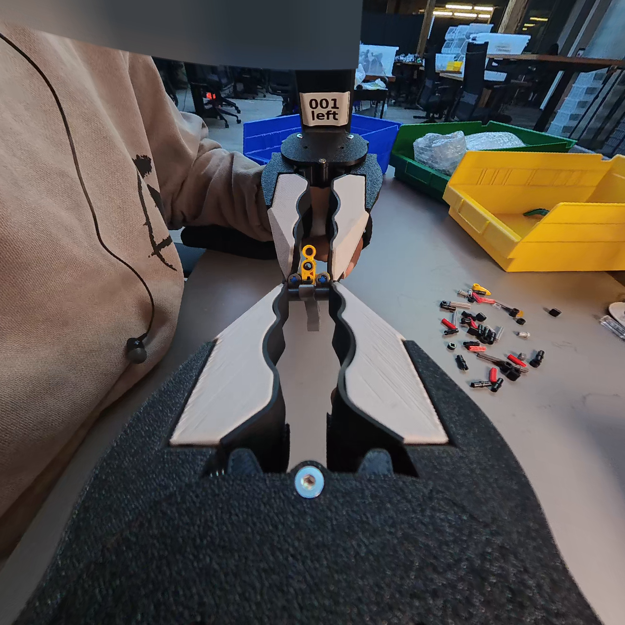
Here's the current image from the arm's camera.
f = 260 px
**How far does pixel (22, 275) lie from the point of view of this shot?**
I'd estimate 14.7 cm.

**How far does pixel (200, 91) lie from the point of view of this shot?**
I'd estimate 394.8 cm.

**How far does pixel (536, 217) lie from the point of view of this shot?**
I'd estimate 49.6 cm.

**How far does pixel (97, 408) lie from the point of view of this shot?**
I'd estimate 19.7 cm.

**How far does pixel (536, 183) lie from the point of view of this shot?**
I'd estimate 47.0 cm.

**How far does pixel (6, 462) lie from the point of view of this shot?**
I'd estimate 13.7 cm.

